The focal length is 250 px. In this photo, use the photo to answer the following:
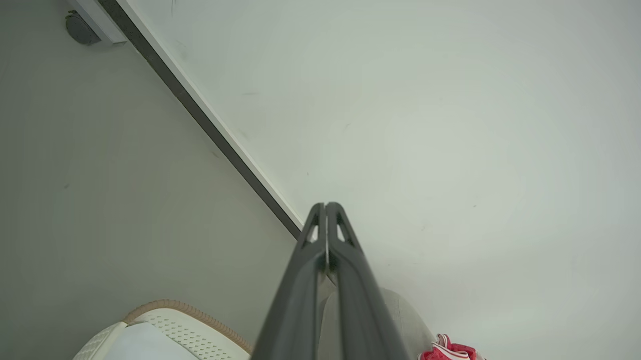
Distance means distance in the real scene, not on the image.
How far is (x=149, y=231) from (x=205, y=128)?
0.346 m

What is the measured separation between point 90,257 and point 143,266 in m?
0.086

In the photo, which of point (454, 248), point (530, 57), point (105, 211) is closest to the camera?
point (105, 211)

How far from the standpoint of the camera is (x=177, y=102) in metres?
0.666

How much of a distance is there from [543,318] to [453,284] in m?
0.436

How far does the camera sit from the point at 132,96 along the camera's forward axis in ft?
1.829

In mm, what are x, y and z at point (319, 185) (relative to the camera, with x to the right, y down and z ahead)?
(-5, -16, 772)

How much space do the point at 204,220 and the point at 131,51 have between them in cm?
46.7

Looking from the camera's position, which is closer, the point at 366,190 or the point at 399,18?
the point at 399,18

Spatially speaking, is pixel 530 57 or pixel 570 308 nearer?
pixel 530 57

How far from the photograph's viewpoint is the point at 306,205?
822 mm

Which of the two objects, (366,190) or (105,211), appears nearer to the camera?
(105,211)

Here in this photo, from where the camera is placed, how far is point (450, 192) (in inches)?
28.22

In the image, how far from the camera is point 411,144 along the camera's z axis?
65.6 cm

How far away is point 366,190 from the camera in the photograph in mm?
756

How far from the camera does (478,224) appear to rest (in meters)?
0.763

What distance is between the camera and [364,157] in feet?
2.282

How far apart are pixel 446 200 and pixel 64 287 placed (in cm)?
86.3

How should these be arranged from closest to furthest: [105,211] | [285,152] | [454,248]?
[105,211] < [285,152] < [454,248]

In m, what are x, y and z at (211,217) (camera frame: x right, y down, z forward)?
(-0.284, 0.070, 0.631)

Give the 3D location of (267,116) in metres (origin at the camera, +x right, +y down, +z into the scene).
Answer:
(-0.147, -0.203, 0.670)

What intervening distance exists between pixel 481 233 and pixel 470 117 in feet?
1.302

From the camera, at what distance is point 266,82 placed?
61.9 cm
